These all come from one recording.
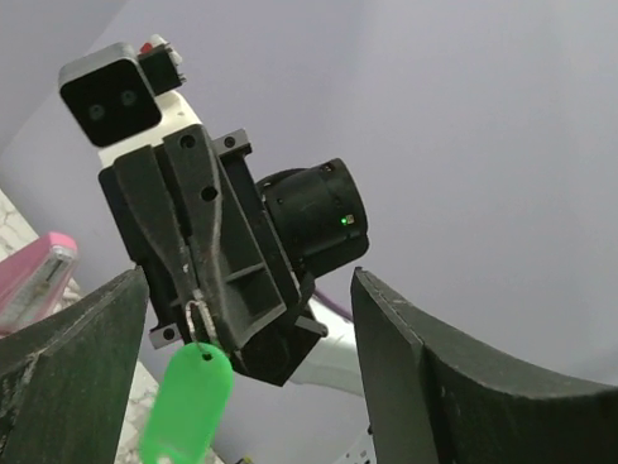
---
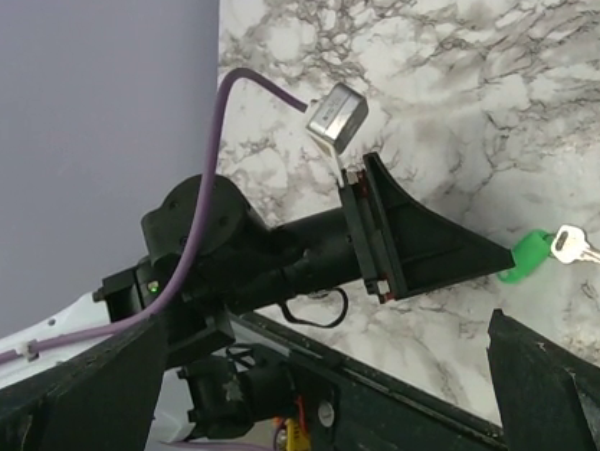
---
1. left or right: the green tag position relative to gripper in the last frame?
right
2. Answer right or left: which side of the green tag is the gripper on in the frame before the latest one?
right
